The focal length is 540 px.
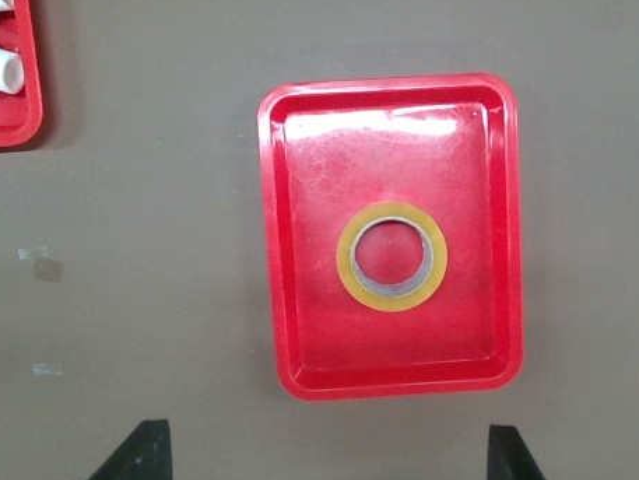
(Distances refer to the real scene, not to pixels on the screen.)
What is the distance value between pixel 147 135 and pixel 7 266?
214 mm

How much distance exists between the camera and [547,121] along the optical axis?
1.843ft

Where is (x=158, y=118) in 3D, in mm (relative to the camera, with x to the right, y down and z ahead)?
(-170, -130, 594)

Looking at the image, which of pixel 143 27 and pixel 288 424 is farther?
pixel 288 424

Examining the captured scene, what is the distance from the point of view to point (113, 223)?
2.004 feet

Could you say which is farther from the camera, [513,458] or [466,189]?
[466,189]

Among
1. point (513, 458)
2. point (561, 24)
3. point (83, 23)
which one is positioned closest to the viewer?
point (513, 458)

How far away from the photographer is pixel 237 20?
576mm

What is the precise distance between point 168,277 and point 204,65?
0.23 m

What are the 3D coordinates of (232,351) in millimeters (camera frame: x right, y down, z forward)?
(-96, 125, 618)

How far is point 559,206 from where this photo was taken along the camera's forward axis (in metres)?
0.57

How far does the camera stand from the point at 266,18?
0.57 m

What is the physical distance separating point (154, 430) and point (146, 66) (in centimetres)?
52.0

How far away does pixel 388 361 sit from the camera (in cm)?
60.4

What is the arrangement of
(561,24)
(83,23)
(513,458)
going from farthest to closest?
(83,23) > (561,24) > (513,458)

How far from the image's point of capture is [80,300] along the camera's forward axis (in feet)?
2.05

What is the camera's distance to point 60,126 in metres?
0.60

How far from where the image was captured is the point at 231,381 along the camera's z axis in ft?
2.04

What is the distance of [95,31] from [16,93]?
0.10 metres

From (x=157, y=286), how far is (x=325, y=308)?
187mm

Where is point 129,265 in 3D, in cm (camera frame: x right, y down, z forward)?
(-20.7, 2.8, 61.5)

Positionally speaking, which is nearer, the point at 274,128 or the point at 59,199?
the point at 274,128

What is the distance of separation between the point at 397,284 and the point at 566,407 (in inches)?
9.59
